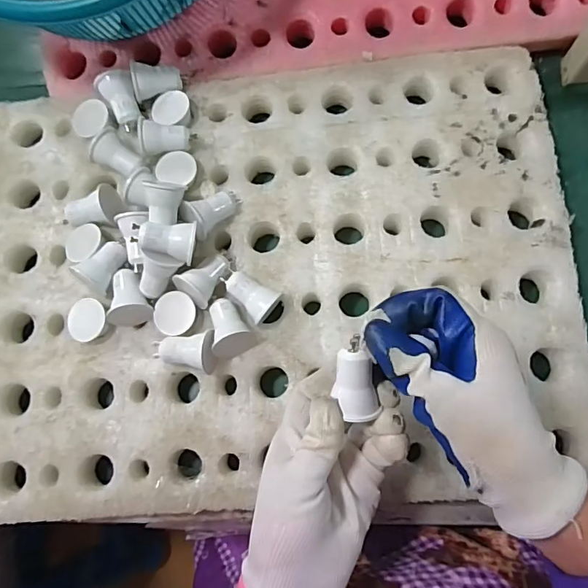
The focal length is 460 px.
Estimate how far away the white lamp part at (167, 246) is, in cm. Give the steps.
Edge pixels: (138, 243), (195, 243)
Physical span: about 4.4 cm
Span in the image = 195 - 138 = 57 px
Distance from the camera = focal length * physical span / span in the image = 460 * 4.4 / 57 = 35.5 cm
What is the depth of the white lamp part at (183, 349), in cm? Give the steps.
Edge pixels: (157, 353), (213, 353)
Physical span: about 4.4 cm
Span in the image = 213 - 157 = 56 px
Distance from the camera = focal length * physical span / span in the image = 460 * 4.4 / 56 = 36.1 cm
